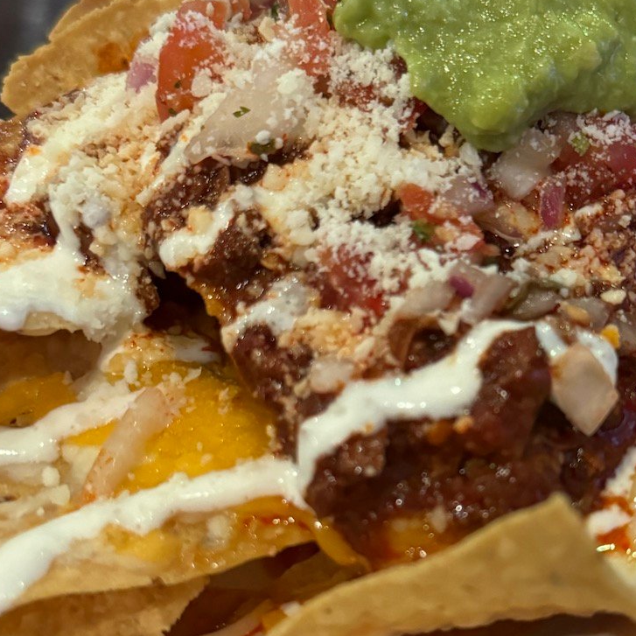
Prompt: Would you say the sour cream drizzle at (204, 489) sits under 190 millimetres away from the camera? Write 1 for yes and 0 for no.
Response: 0

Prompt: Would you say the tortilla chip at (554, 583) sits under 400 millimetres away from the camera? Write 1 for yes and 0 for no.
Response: 1

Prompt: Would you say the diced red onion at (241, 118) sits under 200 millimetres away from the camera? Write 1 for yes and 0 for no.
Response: 0

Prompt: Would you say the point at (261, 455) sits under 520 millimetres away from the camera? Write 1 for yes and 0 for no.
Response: 1

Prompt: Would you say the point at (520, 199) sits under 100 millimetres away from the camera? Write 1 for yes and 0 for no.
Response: 0

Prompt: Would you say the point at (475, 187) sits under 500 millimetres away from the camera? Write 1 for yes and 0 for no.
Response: 1

